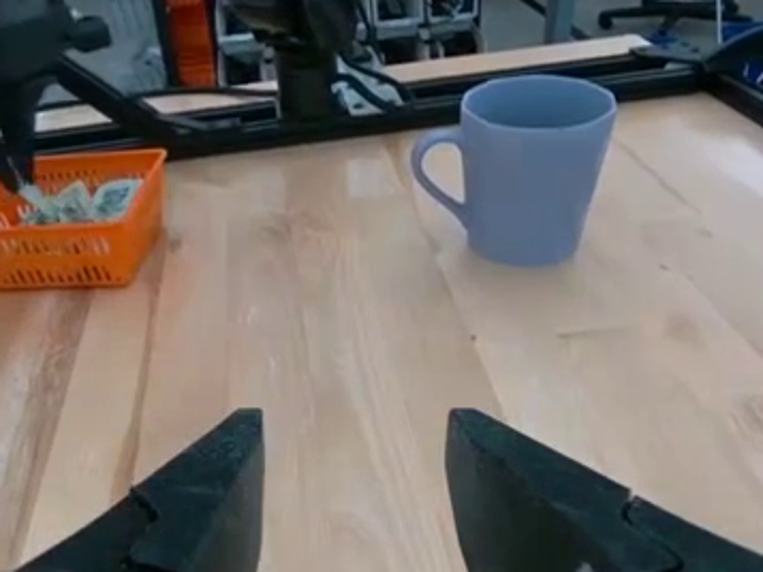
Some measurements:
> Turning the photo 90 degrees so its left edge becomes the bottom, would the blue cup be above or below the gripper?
above
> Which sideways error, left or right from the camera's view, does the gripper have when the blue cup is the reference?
left
